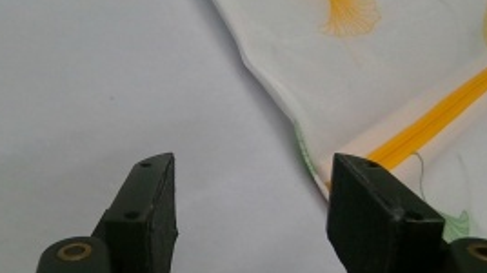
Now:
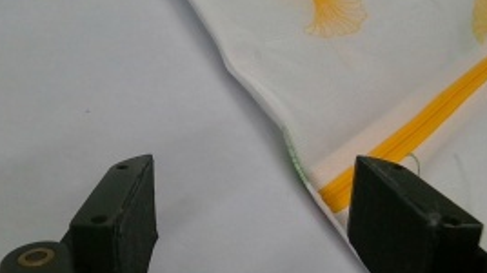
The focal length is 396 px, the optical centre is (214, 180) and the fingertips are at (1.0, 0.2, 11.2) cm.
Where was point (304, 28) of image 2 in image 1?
[319, 27]
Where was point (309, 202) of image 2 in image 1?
[317, 195]
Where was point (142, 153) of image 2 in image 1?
[164, 152]
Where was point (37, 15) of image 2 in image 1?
[65, 6]
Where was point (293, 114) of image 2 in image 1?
[305, 110]
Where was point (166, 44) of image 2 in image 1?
[186, 38]
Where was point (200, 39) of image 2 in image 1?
[220, 34]
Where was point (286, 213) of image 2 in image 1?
[294, 204]
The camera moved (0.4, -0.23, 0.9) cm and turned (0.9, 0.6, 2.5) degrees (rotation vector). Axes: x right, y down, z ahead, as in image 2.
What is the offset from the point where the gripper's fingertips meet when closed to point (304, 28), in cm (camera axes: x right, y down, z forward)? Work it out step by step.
In image 1: (319, 27)
Lens distortion: small
Without the rotation = (319, 27) rotated by (-0.9, -0.6, -2.5) degrees = (307, 30)
Parallax in x = 307 - 304 = 3 px, too small to triangulate
Depth by eye ≈ 19.5 cm
Right of the camera = (x - centre x) · depth / focal length = (304 - 214) · 19.5 / 396 = 4.4 cm
Down from the camera = (y - centre y) · depth / focal length = (28 - 180) · 19.5 / 396 = -7.5 cm
Offset = (right, down, depth) - fingertips = (4.4, -7.5, 19.5) - (1.0, 0.2, 11.2) = (3.4, -7.7, 8.3) cm
Between the fingers? no
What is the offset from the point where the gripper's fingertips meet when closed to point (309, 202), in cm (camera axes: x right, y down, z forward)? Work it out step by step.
In image 1: (317, 195)
Lens distortion: small
Without the rotation = (317, 195) rotated by (-0.9, -0.6, -2.5) degrees = (313, 197)
Parallax in y = 197 - 202 = -5 px, too small to triangulate
Depth by eye ≈ 16.9 cm
Right of the camera = (x - centre x) · depth / focal length = (309 - 214) · 16.9 / 396 = 4.1 cm
Down from the camera = (y - centre y) · depth / focal length = (202 - 180) · 16.9 / 396 = 0.9 cm
Offset = (right, down, depth) - fingertips = (4.1, 0.9, 16.9) - (1.0, 0.2, 11.2) = (3.1, 0.7, 5.7) cm
Between the fingers? no
